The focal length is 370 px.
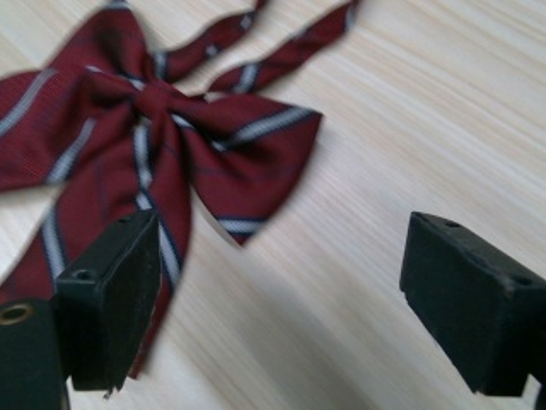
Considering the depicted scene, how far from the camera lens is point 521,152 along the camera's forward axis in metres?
0.151

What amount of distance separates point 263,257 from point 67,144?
92 millimetres

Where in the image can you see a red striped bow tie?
(140, 146)

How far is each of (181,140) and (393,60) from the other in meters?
0.099

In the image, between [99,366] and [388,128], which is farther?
[388,128]

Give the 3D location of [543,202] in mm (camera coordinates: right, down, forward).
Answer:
(100, -1, 144)

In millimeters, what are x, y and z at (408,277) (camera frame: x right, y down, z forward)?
(34, 18, 95)

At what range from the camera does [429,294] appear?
87mm

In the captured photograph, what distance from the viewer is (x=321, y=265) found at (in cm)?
13.7

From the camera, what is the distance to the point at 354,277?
0.443 feet

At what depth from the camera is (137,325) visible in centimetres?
7.8

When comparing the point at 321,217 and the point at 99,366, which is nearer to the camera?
the point at 99,366

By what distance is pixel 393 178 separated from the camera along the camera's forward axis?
0.148 metres

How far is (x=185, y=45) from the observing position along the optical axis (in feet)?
0.545

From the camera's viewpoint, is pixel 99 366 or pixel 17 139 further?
pixel 17 139

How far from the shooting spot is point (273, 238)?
0.459 feet

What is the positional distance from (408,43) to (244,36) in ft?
0.243

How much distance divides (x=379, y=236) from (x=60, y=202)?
12.1 cm
